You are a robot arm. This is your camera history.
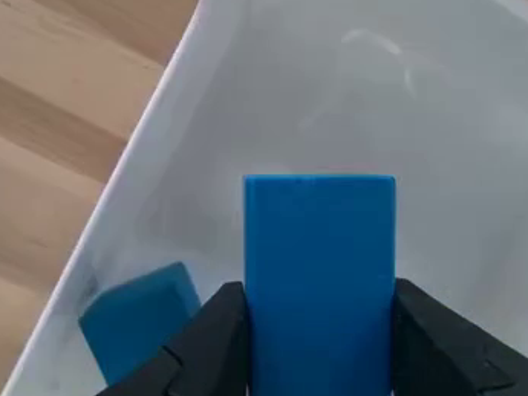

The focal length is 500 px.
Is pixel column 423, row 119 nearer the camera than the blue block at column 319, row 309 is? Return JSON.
{"value": false}

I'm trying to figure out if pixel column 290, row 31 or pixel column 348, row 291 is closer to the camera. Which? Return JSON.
{"value": "pixel column 348, row 291"}

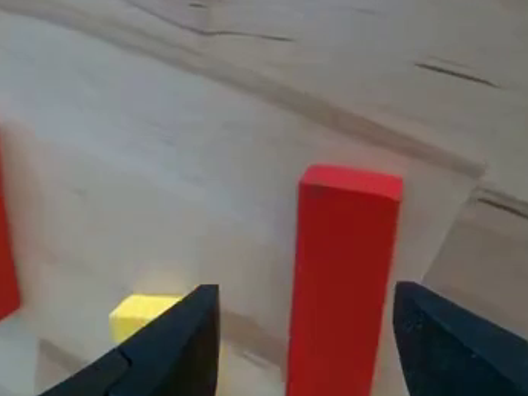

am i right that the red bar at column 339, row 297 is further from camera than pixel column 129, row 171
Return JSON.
{"value": false}

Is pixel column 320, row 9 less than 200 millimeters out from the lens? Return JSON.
{"value": true}

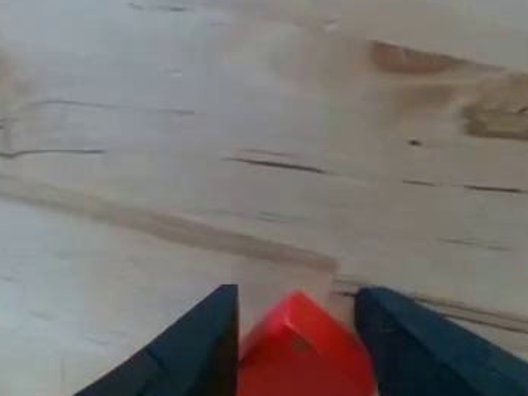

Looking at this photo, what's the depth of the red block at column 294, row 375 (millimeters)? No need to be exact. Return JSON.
{"value_mm": 96}

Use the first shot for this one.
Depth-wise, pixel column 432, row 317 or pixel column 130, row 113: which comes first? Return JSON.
{"value": "pixel column 432, row 317"}

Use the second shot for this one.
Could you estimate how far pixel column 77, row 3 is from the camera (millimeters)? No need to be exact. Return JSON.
{"value_mm": 145}

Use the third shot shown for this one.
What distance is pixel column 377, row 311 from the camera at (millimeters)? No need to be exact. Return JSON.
{"value_mm": 93}

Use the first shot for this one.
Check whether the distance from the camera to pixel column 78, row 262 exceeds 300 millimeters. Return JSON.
{"value": false}

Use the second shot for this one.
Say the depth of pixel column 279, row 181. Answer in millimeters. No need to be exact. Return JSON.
{"value_mm": 142}

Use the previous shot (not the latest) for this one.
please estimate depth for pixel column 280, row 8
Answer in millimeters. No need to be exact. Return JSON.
{"value_mm": 125}

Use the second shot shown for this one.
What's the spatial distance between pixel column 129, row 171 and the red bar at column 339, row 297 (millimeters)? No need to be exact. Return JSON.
{"value_mm": 77}

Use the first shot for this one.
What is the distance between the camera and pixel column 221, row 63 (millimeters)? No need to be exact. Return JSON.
{"value_mm": 169}

